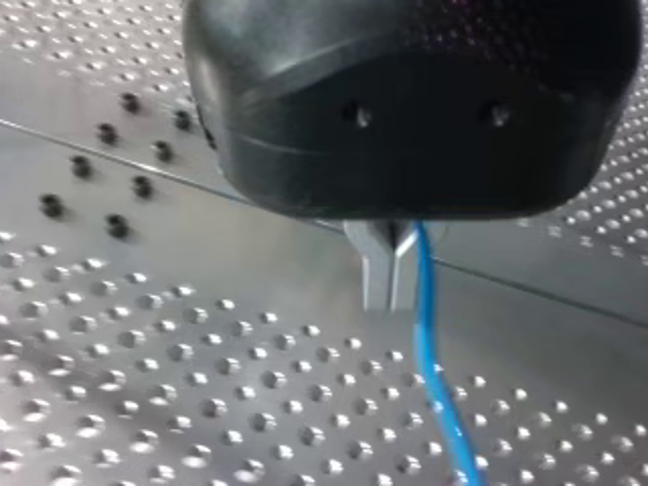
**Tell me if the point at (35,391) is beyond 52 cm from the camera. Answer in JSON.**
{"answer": false}

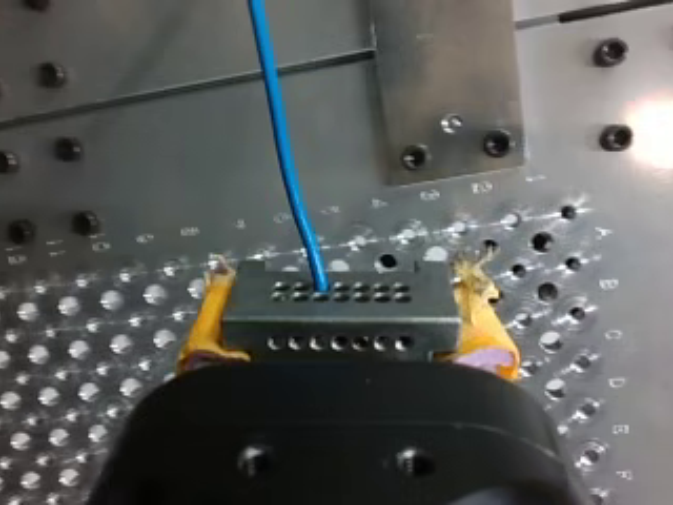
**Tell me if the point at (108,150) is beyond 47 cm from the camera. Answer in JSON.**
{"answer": false}

